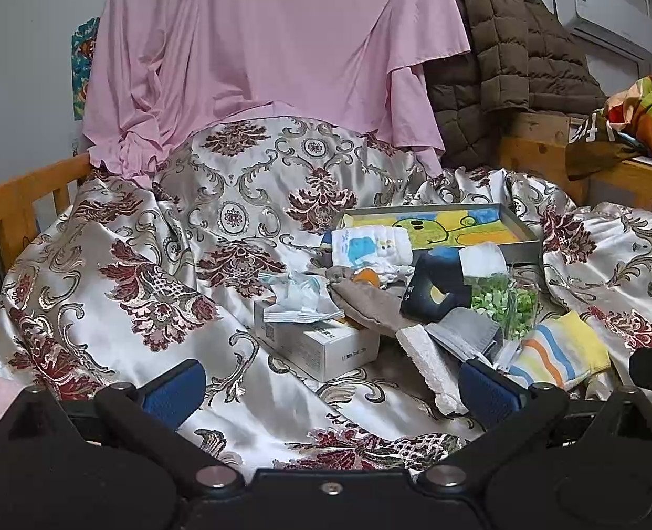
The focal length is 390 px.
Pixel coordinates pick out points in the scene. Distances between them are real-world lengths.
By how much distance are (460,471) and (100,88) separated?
1433mm

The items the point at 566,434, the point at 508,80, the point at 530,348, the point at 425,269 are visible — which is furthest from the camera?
the point at 508,80

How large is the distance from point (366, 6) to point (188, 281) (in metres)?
1.213

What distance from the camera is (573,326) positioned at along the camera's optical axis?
369mm

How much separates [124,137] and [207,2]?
55.5cm

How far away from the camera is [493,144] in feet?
3.254

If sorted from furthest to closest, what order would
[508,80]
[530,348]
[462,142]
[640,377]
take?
[462,142] → [508,80] → [530,348] → [640,377]

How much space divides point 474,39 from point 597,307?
84.4 centimetres

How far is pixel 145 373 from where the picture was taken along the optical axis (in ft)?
1.041

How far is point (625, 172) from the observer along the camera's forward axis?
23.21 inches

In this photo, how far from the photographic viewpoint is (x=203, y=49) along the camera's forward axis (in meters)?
1.145

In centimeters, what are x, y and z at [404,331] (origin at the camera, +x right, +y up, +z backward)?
(7.2, -6.1, -35.3)

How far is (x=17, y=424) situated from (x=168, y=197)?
0.752 m

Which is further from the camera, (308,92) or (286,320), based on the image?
(308,92)

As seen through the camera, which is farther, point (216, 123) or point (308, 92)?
point (308, 92)

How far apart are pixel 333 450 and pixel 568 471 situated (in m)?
0.237

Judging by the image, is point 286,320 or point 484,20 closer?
point 286,320

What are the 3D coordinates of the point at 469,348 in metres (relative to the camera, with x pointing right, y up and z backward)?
(0.127, -0.074, -0.328)

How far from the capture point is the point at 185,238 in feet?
1.778

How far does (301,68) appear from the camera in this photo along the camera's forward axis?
3.971 feet

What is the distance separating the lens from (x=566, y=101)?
0.871m

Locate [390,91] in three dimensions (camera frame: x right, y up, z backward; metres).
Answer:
(0.190, 0.514, -1.073)

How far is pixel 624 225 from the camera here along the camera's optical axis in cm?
48.9
